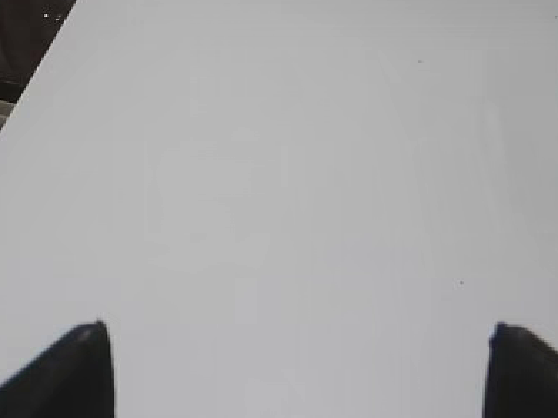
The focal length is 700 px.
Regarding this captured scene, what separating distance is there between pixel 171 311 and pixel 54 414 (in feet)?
0.990

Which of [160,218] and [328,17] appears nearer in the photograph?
[160,218]

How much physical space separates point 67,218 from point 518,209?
0.929 feet

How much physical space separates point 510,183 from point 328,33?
20.3cm

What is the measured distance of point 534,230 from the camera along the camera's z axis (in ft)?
1.411

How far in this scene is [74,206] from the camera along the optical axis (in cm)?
44.8

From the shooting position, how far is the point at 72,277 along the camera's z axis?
410 millimetres

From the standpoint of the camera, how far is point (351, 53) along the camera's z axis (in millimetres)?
551

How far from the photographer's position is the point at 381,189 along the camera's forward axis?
454 mm

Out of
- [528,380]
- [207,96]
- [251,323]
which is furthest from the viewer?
[207,96]

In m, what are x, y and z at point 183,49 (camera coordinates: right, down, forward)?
(-0.076, -0.128, 0.557)

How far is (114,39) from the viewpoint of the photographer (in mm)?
567

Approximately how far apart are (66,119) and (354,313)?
25.5 centimetres

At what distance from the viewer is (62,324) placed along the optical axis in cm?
38.9

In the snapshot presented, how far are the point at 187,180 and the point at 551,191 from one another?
23.6 cm

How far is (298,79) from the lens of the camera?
531 mm

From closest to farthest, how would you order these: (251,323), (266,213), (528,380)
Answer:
1. (528,380)
2. (251,323)
3. (266,213)

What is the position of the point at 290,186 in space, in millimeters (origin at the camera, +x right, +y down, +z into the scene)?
(7, -15, 457)

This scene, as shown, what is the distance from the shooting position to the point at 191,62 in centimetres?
54.5

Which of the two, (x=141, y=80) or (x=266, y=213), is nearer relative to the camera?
(x=266, y=213)

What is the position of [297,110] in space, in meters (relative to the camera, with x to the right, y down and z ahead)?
(0.013, -0.072, 0.506)

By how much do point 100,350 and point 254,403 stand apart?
0.258 metres

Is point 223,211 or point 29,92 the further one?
point 29,92
